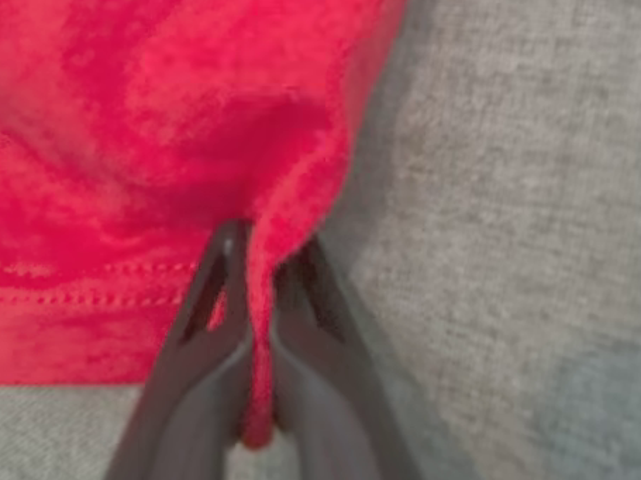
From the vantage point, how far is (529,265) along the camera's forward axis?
90 mm

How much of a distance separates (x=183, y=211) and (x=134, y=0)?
0.03 m

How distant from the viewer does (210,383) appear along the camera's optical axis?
75mm

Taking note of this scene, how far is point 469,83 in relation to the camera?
9.4 centimetres

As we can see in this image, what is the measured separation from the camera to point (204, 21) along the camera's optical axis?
90 mm

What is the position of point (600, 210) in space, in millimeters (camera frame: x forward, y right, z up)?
(87, 33, 4)

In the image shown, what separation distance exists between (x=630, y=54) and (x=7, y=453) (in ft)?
0.39

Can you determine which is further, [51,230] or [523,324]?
[51,230]

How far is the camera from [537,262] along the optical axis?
0.295 ft

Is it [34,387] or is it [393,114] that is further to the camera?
[34,387]

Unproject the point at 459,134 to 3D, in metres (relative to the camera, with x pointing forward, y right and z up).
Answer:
(0.094, 0.018, 0.014)

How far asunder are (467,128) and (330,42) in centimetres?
2.2

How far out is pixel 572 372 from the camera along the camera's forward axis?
88mm

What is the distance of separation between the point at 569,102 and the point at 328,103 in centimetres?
3.0

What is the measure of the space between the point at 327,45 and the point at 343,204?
0.02m

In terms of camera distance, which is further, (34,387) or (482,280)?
(34,387)

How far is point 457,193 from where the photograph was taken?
0.09 metres

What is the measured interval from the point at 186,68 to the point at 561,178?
49mm

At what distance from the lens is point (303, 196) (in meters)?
0.09

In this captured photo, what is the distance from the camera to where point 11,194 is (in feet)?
0.38

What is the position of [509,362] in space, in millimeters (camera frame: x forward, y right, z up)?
(91, 23, -15)
